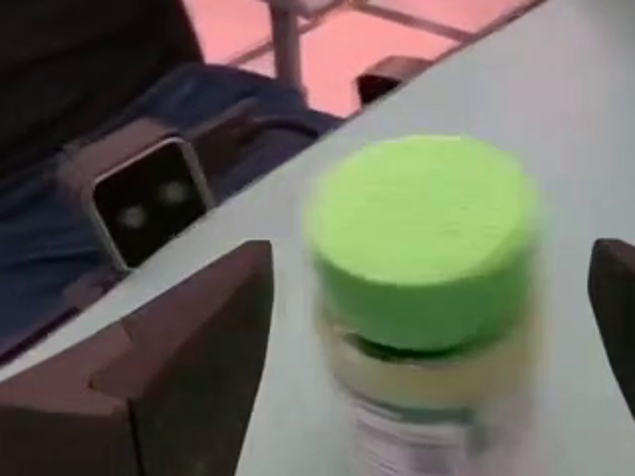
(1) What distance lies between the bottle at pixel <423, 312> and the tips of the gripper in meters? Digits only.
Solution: 0.008
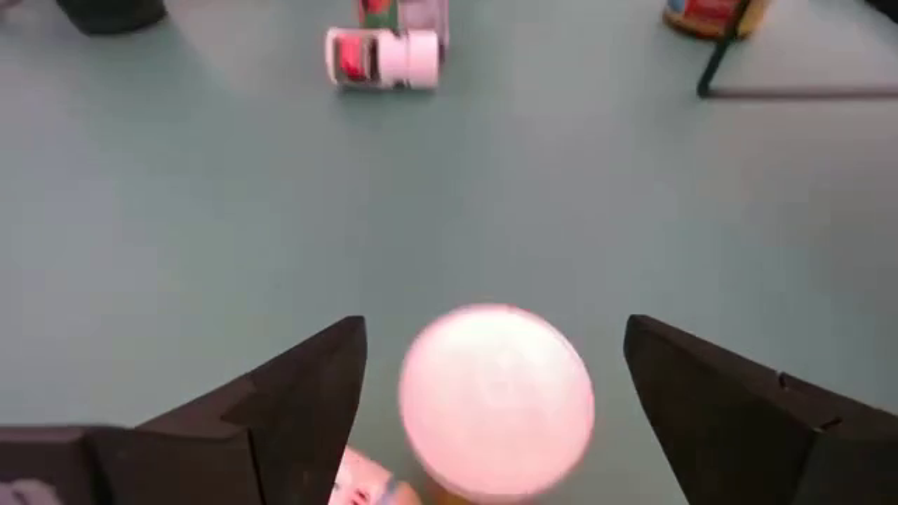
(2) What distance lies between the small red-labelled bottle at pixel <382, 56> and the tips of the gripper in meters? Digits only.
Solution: 0.218
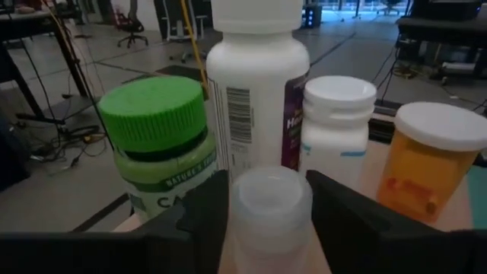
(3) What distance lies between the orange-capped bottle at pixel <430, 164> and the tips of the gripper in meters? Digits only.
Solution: 0.096
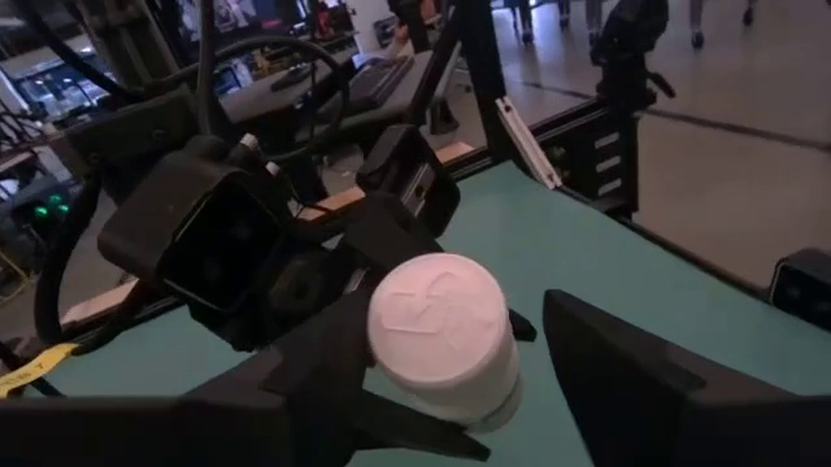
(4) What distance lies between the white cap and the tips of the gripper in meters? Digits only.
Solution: 0.015
